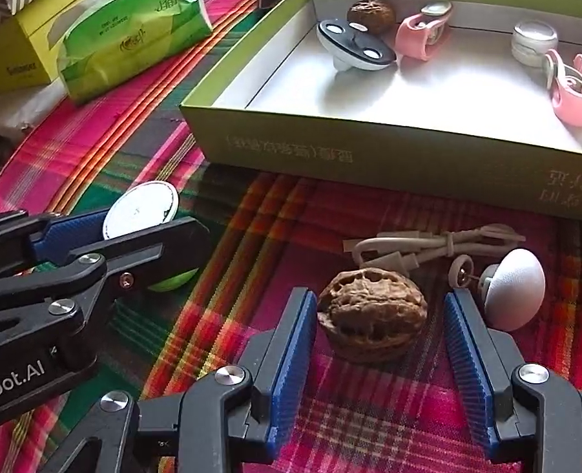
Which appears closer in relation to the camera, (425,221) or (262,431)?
(262,431)

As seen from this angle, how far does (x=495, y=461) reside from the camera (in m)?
0.062

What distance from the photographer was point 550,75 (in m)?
0.153

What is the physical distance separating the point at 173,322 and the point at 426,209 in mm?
108

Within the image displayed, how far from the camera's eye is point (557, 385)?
0.065 m

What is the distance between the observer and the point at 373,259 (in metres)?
0.132

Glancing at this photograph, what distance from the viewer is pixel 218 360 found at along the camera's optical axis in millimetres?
136

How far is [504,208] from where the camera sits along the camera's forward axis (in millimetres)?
135

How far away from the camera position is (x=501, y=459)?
0.062 metres

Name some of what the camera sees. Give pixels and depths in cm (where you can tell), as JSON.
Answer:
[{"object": "open green box", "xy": [443, 158], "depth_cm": 12.6}, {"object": "white cable", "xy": [431, 247]}, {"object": "walnut", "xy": [371, 314], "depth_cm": 10.4}]

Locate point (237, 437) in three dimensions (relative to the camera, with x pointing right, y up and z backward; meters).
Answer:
(-0.012, -0.039, -0.071)

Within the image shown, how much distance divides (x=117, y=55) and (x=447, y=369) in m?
0.305

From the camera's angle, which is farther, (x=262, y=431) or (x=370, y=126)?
(x=370, y=126)

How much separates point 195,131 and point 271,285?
8.0 centimetres

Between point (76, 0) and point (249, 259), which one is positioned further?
point (76, 0)

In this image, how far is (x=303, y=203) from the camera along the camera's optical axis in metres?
0.164

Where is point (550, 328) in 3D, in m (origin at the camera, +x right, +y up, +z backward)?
(0.081, -0.032, -0.106)

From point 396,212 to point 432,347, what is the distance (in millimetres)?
55
